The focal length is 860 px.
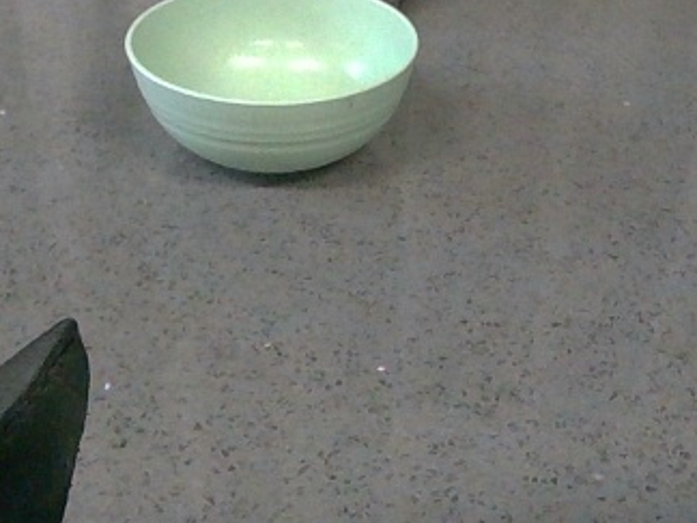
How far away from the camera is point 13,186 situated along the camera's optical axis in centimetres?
39.0

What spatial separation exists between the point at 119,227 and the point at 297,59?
0.148 metres

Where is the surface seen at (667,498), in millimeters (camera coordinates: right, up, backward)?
(96, -71, -265)

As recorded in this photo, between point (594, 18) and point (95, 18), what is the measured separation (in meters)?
0.336

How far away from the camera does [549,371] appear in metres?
0.307

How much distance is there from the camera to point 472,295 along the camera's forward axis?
0.340 meters

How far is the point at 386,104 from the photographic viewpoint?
0.376 m

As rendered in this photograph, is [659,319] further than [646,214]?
No

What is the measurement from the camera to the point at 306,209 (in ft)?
1.257

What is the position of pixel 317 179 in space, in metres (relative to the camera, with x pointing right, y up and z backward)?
(-0.015, 0.039, -0.404)

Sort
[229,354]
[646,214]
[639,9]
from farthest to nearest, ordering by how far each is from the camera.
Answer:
[639,9] > [646,214] > [229,354]

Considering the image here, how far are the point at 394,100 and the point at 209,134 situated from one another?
0.276 ft

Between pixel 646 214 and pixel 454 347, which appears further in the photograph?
pixel 646 214

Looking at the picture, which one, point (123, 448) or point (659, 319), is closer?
point (123, 448)

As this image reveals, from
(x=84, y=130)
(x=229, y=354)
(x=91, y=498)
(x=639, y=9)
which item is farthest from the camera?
(x=639, y=9)

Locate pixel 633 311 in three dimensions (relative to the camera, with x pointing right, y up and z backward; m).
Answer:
(0.111, -0.019, -0.336)

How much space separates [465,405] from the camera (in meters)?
0.292

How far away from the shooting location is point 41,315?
32.2cm

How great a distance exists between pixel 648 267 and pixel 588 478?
0.398 ft

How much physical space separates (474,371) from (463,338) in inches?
0.66

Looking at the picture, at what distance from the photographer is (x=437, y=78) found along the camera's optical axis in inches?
19.53

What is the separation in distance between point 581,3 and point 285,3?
0.259 metres

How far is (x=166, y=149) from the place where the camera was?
1.384ft
